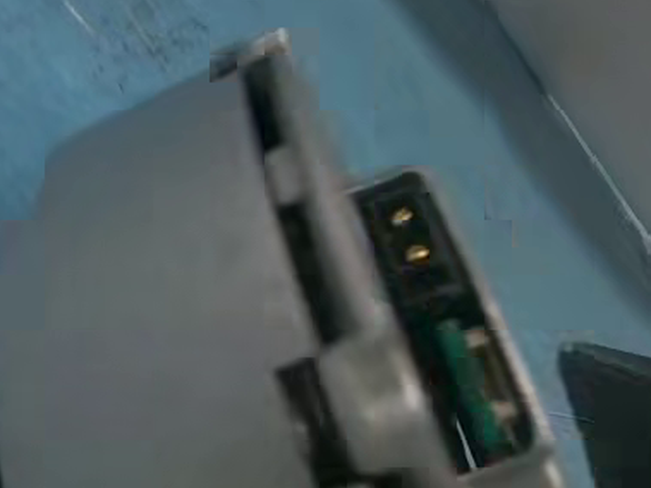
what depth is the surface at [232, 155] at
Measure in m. 0.068 meters
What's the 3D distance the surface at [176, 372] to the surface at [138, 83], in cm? 12.4 centimeters
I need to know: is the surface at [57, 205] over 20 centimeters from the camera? no
